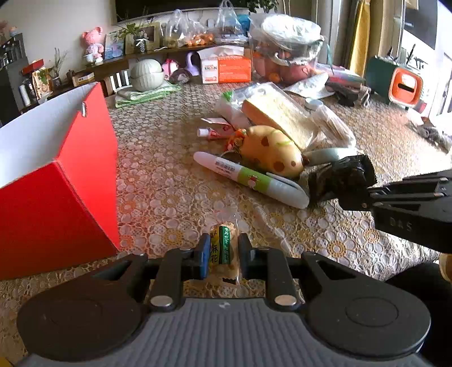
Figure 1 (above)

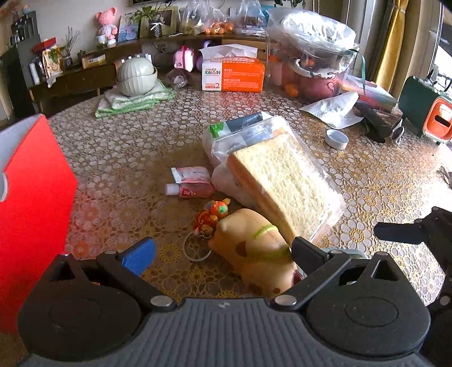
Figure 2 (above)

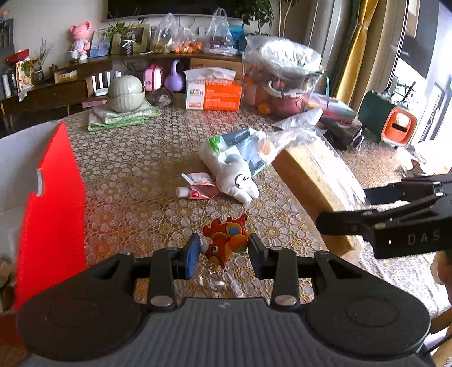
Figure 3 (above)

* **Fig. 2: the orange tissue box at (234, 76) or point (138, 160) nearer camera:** point (138, 160)
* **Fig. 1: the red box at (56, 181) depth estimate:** 100 mm
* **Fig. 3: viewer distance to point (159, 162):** 318 mm
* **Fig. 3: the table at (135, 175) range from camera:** 289 mm
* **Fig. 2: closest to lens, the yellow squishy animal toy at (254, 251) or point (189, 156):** the yellow squishy animal toy at (254, 251)
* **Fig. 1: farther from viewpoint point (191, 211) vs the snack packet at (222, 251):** point (191, 211)
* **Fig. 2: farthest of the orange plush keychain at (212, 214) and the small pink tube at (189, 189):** the small pink tube
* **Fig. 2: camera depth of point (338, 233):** 197 mm
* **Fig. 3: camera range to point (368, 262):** 219 mm
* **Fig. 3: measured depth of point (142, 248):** 206 mm
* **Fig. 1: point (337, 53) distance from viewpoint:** 1268 mm
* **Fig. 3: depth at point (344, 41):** 1145 mm
